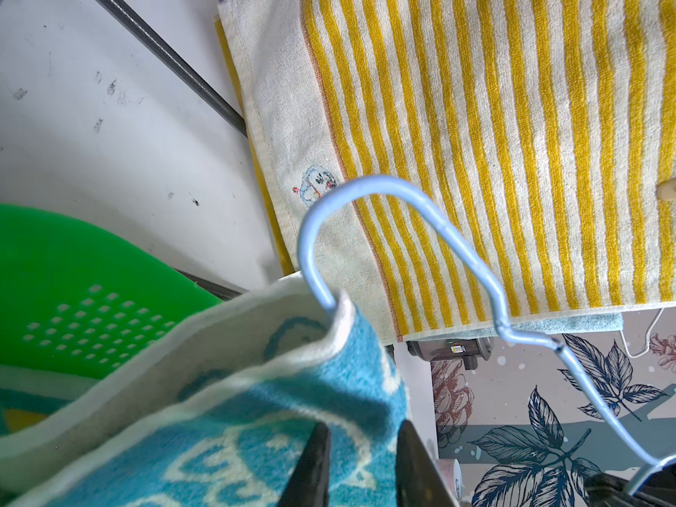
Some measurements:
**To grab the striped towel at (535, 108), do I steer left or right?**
Right

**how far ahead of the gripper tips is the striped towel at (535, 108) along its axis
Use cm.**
16.5cm

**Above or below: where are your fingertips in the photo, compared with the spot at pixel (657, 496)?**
Above

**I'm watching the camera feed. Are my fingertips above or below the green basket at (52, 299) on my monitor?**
Below

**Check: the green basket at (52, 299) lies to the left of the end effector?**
Yes

